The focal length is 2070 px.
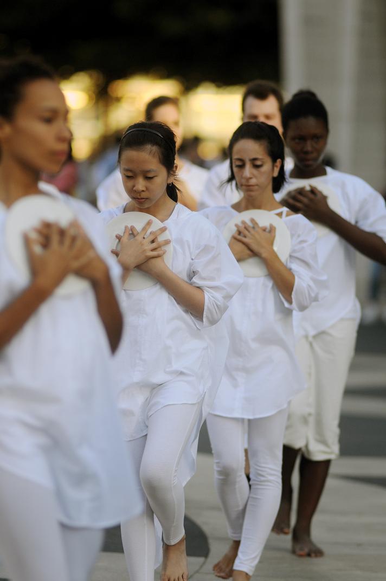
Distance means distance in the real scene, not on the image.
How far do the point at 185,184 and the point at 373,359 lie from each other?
956cm

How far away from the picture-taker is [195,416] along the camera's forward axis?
7906 millimetres

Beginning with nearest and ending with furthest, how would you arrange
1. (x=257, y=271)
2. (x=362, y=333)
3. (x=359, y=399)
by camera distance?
(x=257, y=271) < (x=359, y=399) < (x=362, y=333)

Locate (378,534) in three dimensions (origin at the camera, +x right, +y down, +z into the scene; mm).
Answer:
(969, 1271, 10820)

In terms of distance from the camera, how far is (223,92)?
54.2 metres

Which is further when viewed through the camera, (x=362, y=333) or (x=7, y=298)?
(x=362, y=333)

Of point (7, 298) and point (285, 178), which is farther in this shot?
point (285, 178)

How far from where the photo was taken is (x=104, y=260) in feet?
18.6

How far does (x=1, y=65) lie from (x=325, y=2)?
25.6 meters

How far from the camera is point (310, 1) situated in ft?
100

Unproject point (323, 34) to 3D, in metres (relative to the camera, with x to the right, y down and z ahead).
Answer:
(1.94, -3.79, 30.78)

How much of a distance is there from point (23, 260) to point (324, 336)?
518 cm

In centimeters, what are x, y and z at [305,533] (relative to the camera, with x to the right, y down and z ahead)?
(55, 118, 1012)

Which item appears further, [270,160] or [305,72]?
[305,72]

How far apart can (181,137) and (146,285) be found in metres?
6.64

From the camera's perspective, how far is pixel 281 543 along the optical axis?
1053cm

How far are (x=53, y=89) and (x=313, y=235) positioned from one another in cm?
388

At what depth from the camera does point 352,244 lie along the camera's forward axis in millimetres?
10227

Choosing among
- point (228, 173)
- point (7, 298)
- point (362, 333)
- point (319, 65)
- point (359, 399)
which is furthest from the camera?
point (319, 65)

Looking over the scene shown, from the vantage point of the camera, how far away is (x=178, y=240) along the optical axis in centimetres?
796

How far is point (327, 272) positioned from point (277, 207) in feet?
3.21

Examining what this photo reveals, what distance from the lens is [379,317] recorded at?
2848 cm

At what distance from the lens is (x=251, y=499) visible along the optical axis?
912 centimetres
